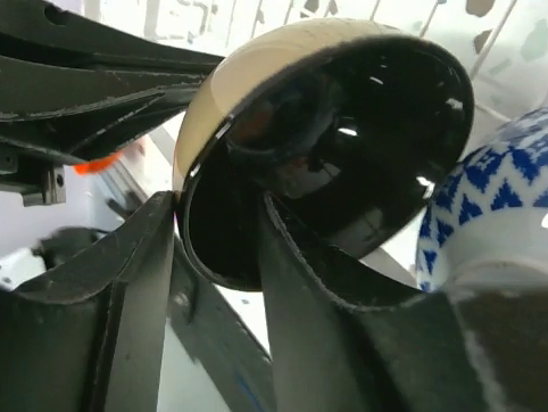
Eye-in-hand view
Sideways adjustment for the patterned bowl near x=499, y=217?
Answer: right: 7.7 centimetres
